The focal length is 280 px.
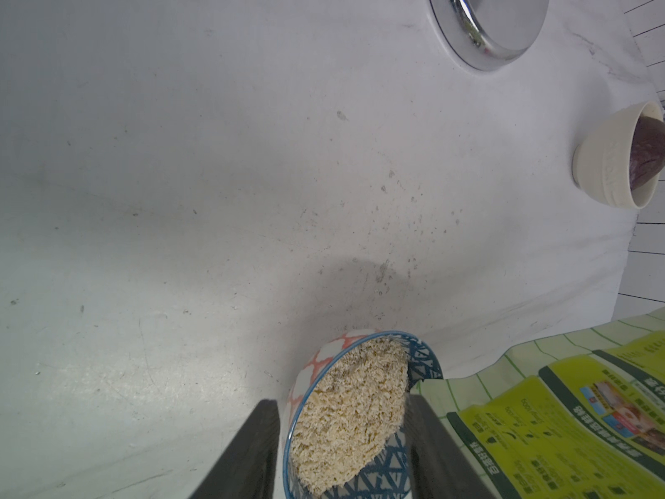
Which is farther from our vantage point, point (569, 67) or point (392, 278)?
point (569, 67)

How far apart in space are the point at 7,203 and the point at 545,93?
0.45 m

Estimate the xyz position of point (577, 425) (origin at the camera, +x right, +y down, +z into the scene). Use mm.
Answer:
(115, 77, 132)

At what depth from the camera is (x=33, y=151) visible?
12.1 cm

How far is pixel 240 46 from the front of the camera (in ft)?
0.52

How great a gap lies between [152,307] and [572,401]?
223mm

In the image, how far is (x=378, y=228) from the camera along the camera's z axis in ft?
0.72

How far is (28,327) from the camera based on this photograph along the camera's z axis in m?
0.13

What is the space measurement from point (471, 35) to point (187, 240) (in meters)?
0.26

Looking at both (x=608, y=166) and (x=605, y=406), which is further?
(x=608, y=166)

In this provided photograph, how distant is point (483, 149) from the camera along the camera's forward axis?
0.892ft

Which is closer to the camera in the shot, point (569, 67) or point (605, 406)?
point (605, 406)

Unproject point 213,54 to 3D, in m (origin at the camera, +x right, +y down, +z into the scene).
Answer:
(-0.064, -0.099, 0.151)

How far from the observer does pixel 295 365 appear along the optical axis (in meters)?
0.20

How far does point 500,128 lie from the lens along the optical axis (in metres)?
0.28

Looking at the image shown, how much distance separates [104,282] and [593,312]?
2.083ft

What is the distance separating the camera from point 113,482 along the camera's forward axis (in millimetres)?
150
